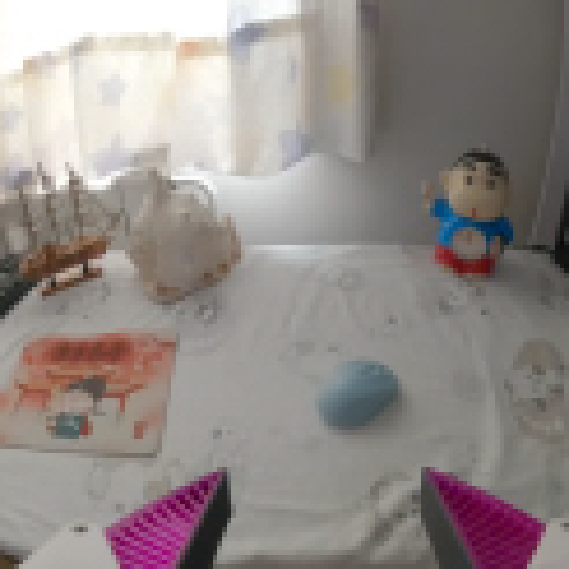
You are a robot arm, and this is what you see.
> Which is nearer to us in this shot, the surface at (497, 34) or the red-orange book near (90, 386)?
the red-orange book near (90, 386)
> For the log: distance between the small light-blue mouse near (363, 395) and the table near (275, 478) (centimetres)? Round it. Write numbers in words.
thirteen centimetres
> Depth estimate for the small light-blue mouse near (363, 395), please. Answer in centimetres. Round it. Write numbers in words.
forty-one centimetres
